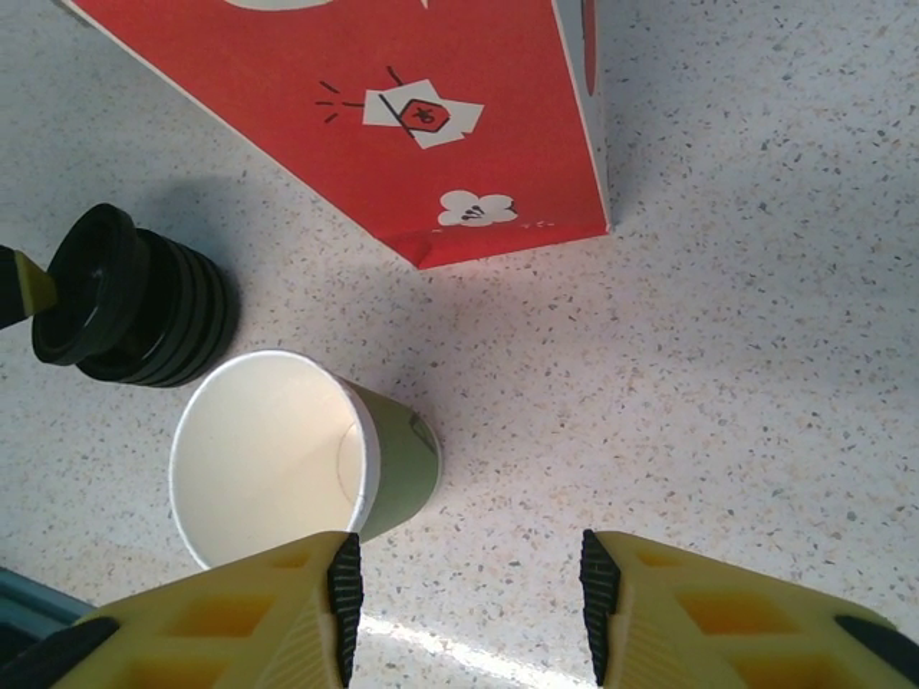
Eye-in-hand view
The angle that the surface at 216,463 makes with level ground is 84 degrees.
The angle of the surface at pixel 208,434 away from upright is 8 degrees.
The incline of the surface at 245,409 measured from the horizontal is 84 degrees.
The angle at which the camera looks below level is 68 degrees.
